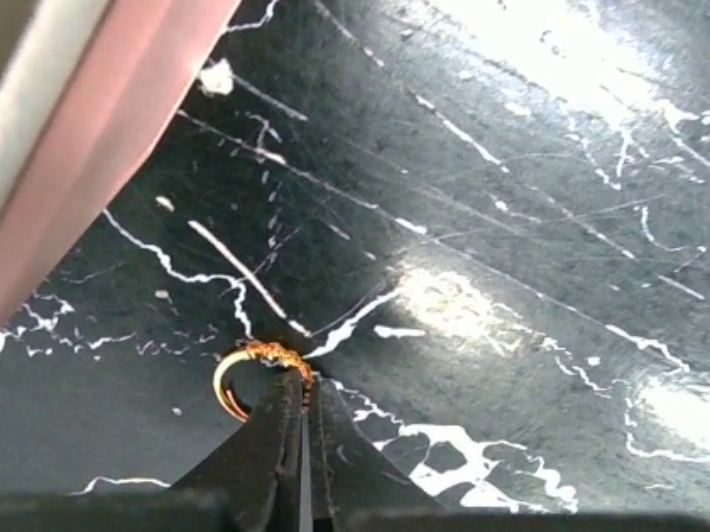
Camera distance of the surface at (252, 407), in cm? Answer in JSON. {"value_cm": 11.8}
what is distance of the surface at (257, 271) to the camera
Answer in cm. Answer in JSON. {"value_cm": 13.9}
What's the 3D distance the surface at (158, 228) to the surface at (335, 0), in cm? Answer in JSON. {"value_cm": 5.6}
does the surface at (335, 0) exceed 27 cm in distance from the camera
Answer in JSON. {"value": false}
